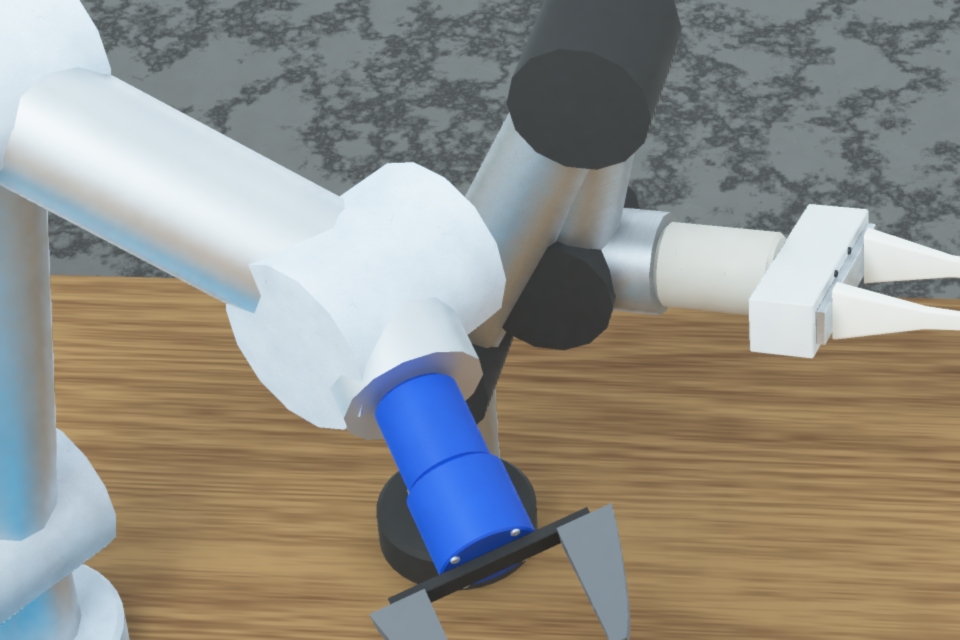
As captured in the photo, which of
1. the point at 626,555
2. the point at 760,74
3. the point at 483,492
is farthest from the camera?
the point at 760,74

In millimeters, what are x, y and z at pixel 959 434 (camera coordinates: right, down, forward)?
(353, 84, 1897)

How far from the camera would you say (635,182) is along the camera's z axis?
3.670 m

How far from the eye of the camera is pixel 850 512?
184.2cm

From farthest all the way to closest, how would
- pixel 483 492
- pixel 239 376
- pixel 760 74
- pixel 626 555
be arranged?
1. pixel 760 74
2. pixel 239 376
3. pixel 626 555
4. pixel 483 492

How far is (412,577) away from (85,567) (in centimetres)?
22.7

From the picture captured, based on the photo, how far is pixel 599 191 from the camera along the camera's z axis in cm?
158.9

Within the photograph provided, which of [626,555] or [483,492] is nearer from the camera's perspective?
[483,492]

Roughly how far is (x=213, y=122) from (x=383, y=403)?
2.512 metres

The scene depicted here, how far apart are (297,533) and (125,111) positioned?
0.551m

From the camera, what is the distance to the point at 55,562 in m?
1.667

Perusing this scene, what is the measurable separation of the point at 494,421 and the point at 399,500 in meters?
0.112

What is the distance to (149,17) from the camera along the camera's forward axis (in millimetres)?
4062

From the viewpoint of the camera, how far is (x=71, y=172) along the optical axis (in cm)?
136.8

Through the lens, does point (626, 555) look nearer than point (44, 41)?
No

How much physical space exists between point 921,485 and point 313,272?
2.165ft

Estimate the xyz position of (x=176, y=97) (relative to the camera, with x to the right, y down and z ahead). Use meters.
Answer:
(-0.458, -0.336, 3.891)

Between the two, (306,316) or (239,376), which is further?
(239,376)

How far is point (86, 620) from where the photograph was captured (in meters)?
1.753

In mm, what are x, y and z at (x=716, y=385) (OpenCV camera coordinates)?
(179, 50, 1952)

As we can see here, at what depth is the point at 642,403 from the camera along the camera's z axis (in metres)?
1.941

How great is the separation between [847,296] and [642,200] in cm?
207.3

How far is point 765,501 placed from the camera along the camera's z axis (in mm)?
1855
